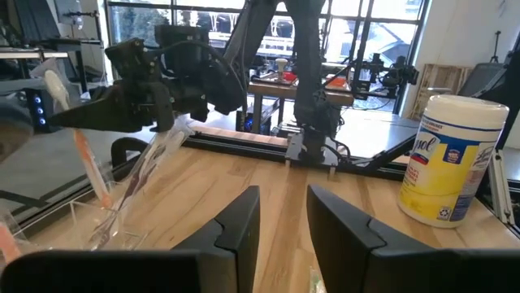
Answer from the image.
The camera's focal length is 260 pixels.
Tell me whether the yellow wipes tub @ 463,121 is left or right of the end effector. right
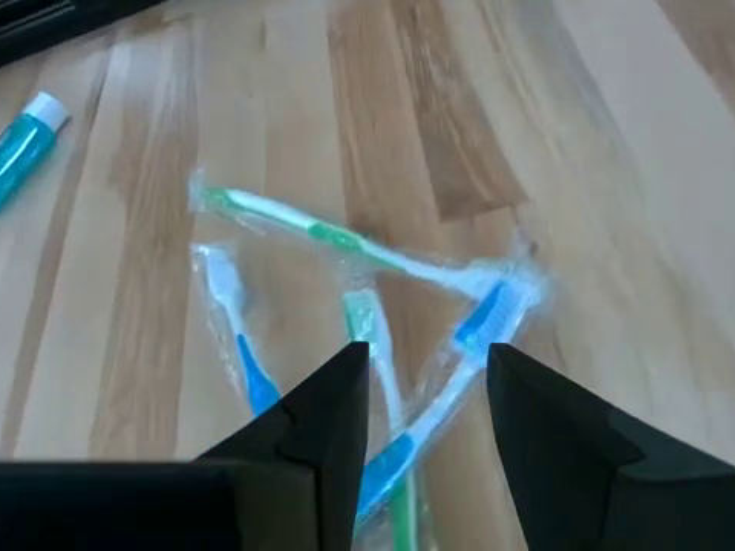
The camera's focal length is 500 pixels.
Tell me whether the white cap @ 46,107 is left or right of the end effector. left
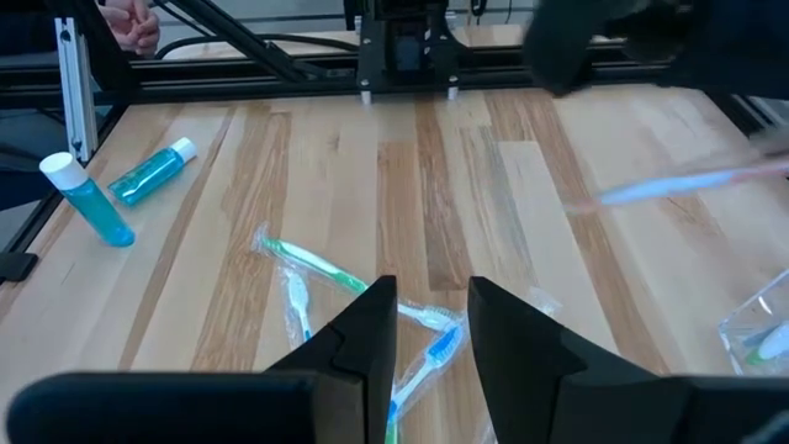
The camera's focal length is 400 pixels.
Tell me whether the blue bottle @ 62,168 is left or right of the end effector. left
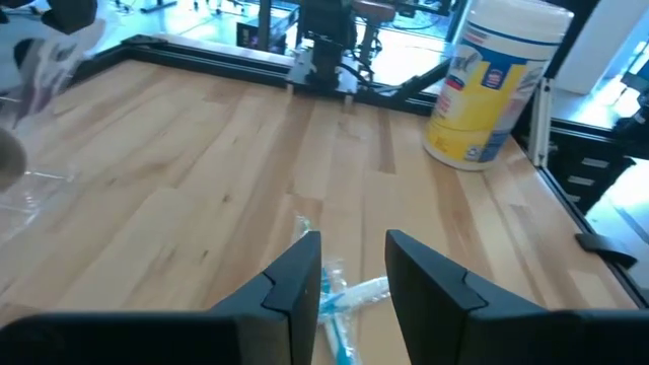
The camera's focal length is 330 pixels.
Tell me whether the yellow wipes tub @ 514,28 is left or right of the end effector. right
